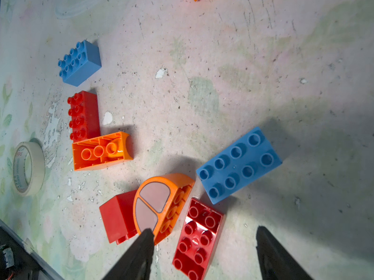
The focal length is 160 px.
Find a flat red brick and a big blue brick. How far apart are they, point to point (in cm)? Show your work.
Flat red brick: at (192, 256), depth: about 14.2 cm
Big blue brick: at (238, 163), depth: about 12.6 cm
Difference in the image plane: about 8.8 cm
Depth difference = 14.2 - 12.6 = 1.6 cm
Total distance = sqrt(difference in the image plane^2 + depth difference^2) = sqrt(8.8^2 + 1.6^2) = 8.9 cm
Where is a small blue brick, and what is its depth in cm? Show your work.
Location: (79, 63)
Opposite edges: (62, 80), (97, 46)
Size in pixels = sqrt((97 - 62)^2 + (80 - 46)^2) = 49 px
Actual size: about 7.2 cm
Distance from the camera = focal length * actual size / size in pixels = 160 * 7.2 / 49 = 23.5 cm
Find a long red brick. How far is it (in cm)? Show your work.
Location: (84, 116)
Opposite edges: (71, 117), (98, 115)
Size in pixels = sqrt((98 - 71)^2 + (117 - 115)^2) = 27 px
Actual size: about 3.8 cm
Distance from the camera = focal length * actual size / size in pixels = 160 * 3.8 / 27 = 22.5 cm
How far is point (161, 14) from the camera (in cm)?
19.1
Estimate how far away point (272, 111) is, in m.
0.135
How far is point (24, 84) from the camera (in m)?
0.341
